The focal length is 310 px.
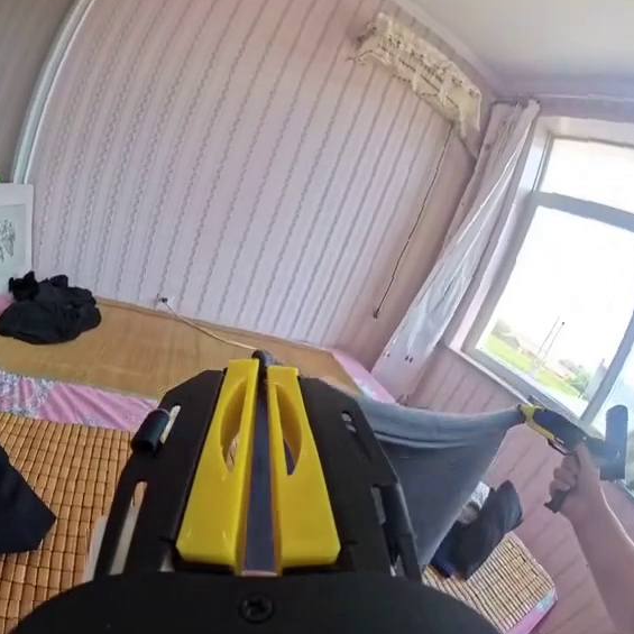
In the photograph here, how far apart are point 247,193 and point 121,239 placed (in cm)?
83.3

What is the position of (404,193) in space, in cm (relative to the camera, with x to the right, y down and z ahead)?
(66.4, -92.3, 226.7)

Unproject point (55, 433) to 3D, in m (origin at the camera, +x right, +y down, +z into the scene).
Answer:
(-0.786, 0.335, 0.696)

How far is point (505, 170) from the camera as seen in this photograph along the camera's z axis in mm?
2032

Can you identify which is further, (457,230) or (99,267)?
(457,230)

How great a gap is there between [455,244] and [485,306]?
0.559 metres

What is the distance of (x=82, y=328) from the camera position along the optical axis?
4.239 ft

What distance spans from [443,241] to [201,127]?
196.6 centimetres

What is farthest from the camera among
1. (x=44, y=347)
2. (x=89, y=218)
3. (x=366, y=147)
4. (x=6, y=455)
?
(x=366, y=147)

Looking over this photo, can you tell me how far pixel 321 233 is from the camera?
2154 millimetres

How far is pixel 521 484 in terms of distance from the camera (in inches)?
62.00

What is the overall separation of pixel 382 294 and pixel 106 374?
6.622 feet

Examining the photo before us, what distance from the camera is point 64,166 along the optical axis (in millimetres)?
1410

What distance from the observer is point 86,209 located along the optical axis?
1.549 m

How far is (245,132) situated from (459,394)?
7.463 ft

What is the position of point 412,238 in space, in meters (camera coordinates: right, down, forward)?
(0.752, -0.621, 2.428)

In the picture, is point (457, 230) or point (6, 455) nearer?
point (6, 455)

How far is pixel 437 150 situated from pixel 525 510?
8.310ft

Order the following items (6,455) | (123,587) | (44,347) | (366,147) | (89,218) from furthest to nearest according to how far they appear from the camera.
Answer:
1. (366,147)
2. (89,218)
3. (44,347)
4. (6,455)
5. (123,587)

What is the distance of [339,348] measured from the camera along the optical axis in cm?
253.9

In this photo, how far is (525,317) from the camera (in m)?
2.086

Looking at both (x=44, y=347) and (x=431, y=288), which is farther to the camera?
(x=431, y=288)

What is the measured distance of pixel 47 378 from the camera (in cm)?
89.0
